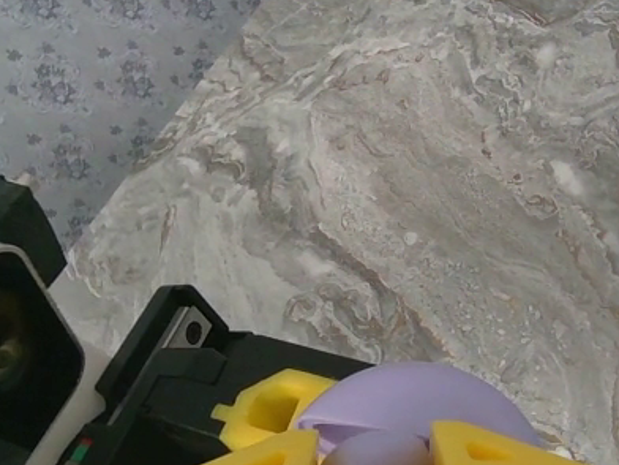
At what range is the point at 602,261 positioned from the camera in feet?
1.153

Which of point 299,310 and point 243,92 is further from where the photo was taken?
point 243,92

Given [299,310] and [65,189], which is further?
[65,189]

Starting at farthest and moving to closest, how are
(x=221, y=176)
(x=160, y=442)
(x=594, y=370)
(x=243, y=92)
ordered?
1. (x=243, y=92)
2. (x=221, y=176)
3. (x=594, y=370)
4. (x=160, y=442)

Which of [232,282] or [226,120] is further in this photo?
[226,120]

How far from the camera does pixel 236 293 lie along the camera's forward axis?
50.8cm

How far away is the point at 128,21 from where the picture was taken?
2.198 feet

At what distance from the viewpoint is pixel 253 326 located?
0.482 meters

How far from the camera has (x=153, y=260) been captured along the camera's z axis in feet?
1.926

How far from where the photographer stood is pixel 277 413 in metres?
0.139

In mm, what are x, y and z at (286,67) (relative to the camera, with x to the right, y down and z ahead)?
(-22, -164, 614)

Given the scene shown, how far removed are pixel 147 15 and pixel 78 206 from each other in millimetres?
224

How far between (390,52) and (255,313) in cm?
25.4

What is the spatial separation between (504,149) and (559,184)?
5.2cm

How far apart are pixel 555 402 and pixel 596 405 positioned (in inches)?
0.87

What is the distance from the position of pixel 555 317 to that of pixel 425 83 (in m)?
0.231

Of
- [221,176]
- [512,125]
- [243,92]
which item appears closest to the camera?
[512,125]

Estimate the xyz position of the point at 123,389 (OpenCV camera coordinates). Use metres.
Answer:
(-0.043, 0.037, 0.150)

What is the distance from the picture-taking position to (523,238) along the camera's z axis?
0.388 metres

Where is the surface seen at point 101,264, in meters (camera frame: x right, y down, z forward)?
(-0.203, 0.031, 0.629)

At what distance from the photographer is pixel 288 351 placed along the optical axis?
15.1 centimetres

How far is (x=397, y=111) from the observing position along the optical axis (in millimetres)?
501

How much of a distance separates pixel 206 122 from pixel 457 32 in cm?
27.5
